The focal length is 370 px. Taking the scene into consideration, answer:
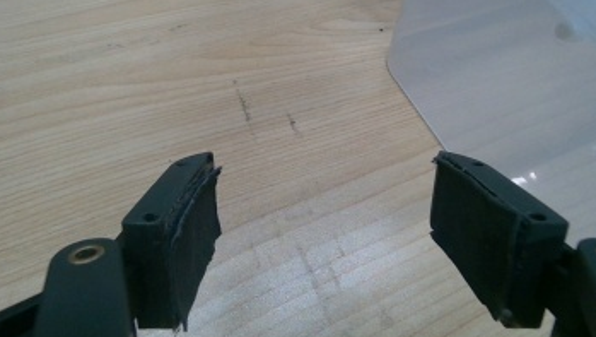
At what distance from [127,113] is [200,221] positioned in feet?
0.434

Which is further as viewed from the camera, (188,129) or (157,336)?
(188,129)

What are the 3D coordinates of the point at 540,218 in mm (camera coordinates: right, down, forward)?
(46, 9, 71)

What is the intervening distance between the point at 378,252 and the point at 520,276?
0.091 metres

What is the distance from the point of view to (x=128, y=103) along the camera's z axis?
0.640ft

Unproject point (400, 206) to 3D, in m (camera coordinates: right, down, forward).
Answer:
(0.047, 0.017, 0.174)

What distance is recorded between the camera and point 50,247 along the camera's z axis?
15.6 centimetres

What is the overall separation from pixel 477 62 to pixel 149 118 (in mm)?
157

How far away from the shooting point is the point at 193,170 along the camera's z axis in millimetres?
88

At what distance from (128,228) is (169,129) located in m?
0.130

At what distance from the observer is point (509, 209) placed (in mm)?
73

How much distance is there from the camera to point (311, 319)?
0.148 meters

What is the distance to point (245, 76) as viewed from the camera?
0.683 ft

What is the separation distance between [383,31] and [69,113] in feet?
0.614

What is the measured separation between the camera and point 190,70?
0.208m

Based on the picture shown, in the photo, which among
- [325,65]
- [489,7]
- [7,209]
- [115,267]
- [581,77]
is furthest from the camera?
[325,65]

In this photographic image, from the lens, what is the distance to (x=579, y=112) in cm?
12.0

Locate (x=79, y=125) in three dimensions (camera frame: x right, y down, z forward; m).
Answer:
(-0.113, -0.022, 0.187)

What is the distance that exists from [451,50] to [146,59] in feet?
0.537

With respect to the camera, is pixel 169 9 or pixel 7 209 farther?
pixel 169 9

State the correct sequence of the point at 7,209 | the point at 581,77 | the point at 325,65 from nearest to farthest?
1. the point at 581,77
2. the point at 7,209
3. the point at 325,65

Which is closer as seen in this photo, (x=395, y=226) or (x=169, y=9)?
(x=395, y=226)

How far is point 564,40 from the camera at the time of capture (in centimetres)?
11.5
